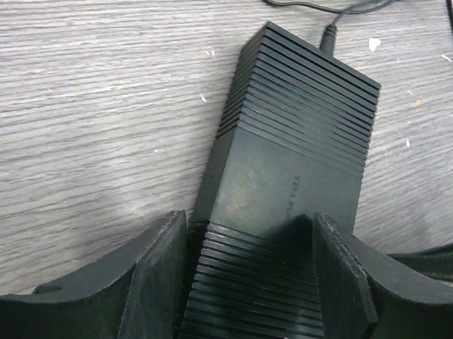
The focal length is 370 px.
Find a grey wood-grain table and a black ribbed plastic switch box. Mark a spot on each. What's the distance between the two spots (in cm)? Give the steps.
Grey wood-grain table: at (23, 102), depth ≈ 13.5 cm
Black ribbed plastic switch box: at (294, 145), depth ≈ 15.1 cm
Difference in the image plane ≈ 10.3 cm
Depth difference = 15.1 - 13.5 = 1.6 cm
Distance = √(difference in the image plane² + depth difference²) = √(10.3² + 1.6²) = 10.4 cm
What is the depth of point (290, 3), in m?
0.193
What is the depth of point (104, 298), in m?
0.069
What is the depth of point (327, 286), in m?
0.118
